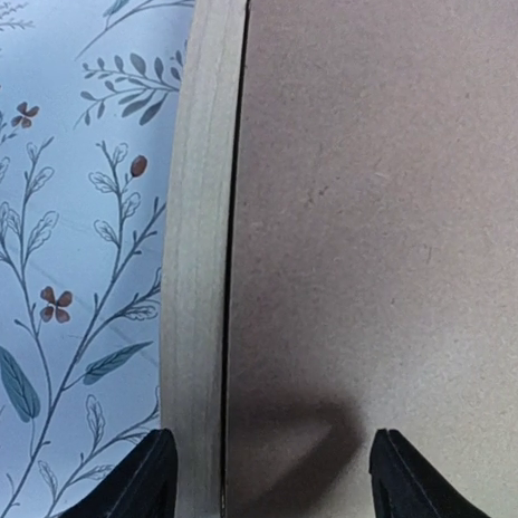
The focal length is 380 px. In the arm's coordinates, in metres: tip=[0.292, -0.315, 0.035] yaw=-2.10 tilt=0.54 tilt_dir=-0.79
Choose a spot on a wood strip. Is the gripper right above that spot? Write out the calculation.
Wood strip: at (201, 168)
Going straight down, the gripper lands at: (265, 423)
Gap right in the picture ≈ -0.021 m
Gap up in the picture ≈ 0.081 m
Picture right, in the arm's axes = (cos(yaw), sin(yaw)) = (cos(-2.10), sin(-2.10)) = (-0.505, -0.863)
Picture up, in the arm's axes = (-sin(yaw), cos(yaw)) = (0.863, -0.505)
Move = gap right × picture right + gap up × picture up = -0.021 × (-0.505, -0.863) + 0.081 × (0.863, -0.505) = (0.081, -0.023) m
Target = tip + move = (0.292, -0.315) + (0.081, -0.023) = (0.373, -0.338) m
Distance to move = √(0.081² + (-0.023)²) = 0.084 m
Lined up (within 0.02 m)? 0.084 ≥ 0.02, so no
